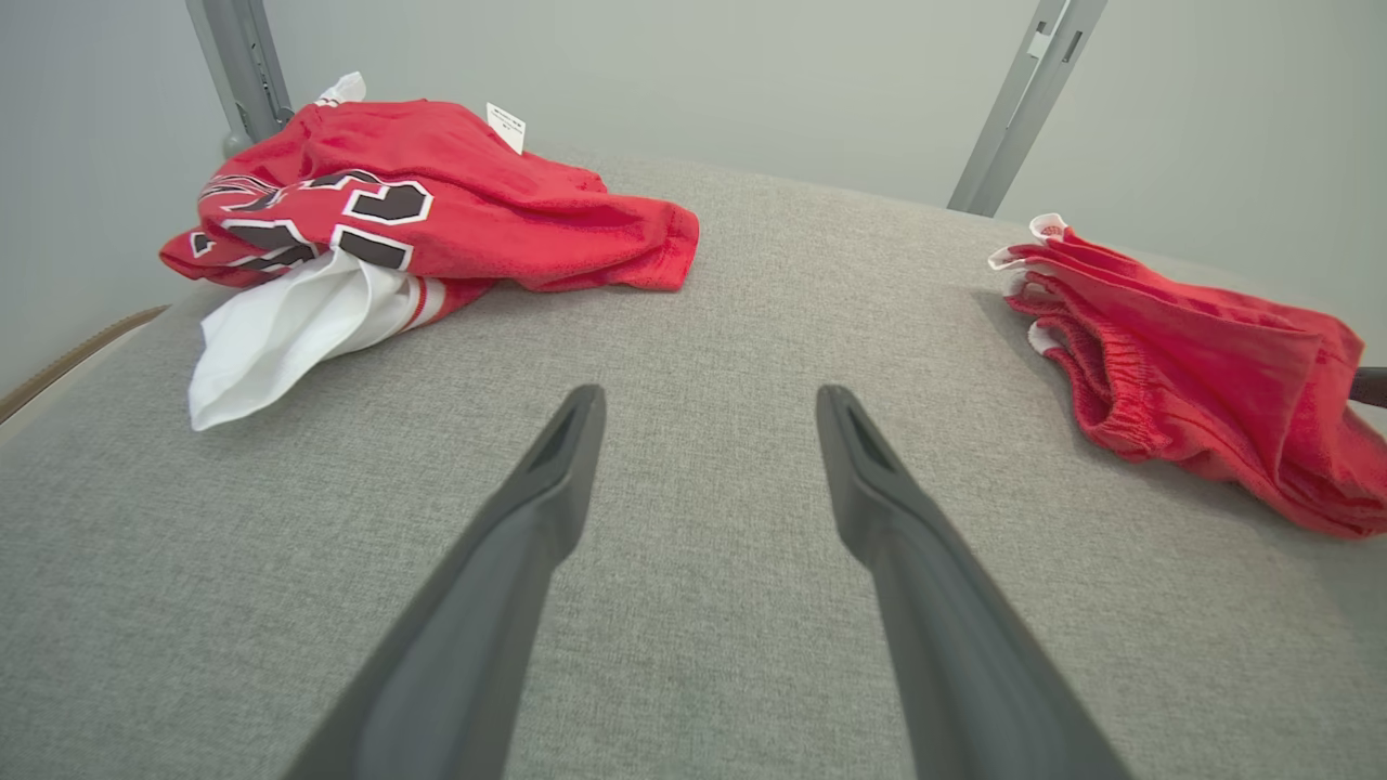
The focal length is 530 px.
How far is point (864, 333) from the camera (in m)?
0.285
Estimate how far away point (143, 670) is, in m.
0.146
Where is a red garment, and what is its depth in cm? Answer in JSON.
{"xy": [387, 180], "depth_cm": 24.2}
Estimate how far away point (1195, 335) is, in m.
0.225
